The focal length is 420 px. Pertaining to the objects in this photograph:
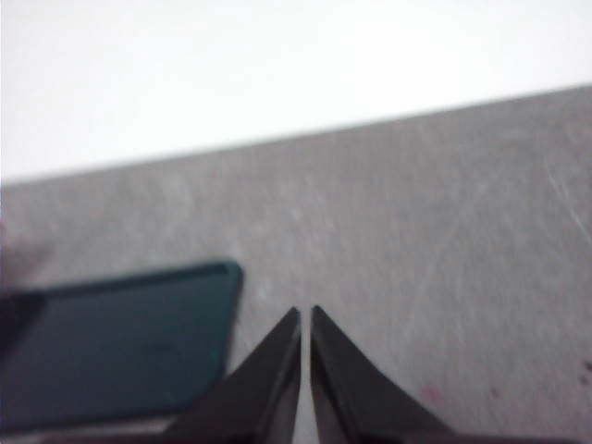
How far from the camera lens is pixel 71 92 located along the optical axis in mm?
671

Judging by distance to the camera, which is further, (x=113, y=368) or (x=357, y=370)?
(x=113, y=368)

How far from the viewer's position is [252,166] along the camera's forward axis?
2.081 feet

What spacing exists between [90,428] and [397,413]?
0.928ft

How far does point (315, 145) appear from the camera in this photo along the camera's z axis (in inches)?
26.26

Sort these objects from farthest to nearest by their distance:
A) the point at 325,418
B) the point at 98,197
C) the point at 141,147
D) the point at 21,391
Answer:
1. the point at 141,147
2. the point at 98,197
3. the point at 21,391
4. the point at 325,418

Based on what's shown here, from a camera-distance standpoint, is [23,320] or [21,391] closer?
[21,391]

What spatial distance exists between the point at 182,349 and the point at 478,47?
1.979 ft

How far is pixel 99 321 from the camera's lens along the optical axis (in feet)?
1.221

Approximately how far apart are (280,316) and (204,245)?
0.157 metres

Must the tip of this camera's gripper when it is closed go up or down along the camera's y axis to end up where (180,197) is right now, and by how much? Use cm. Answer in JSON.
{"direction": "up", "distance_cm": 6.2}

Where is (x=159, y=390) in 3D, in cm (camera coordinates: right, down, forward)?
(-10.0, 11.9, 29.3)

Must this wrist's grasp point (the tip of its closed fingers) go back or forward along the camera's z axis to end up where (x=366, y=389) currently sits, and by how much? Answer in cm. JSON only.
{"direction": "back", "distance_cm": 4.5}

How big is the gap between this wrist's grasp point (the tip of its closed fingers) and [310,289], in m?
0.243

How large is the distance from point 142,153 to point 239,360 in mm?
524

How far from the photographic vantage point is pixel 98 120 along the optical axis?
0.695m

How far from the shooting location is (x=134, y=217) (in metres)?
0.551

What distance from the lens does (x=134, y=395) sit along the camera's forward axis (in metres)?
0.294

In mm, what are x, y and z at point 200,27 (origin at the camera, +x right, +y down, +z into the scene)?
(-153, -288, 623)

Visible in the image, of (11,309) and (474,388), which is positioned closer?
(474,388)

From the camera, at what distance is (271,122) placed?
0.698 metres

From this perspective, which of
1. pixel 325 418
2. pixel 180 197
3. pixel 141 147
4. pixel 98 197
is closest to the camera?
pixel 325 418

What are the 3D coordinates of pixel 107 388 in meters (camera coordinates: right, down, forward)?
(-0.141, 0.122, 0.303)

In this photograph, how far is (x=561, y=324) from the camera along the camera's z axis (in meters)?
0.287

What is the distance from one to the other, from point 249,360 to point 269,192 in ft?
1.516

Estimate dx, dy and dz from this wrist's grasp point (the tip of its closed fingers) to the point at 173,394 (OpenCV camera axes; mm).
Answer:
(-90, 90, 165)

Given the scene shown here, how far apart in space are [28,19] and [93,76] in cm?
11.4
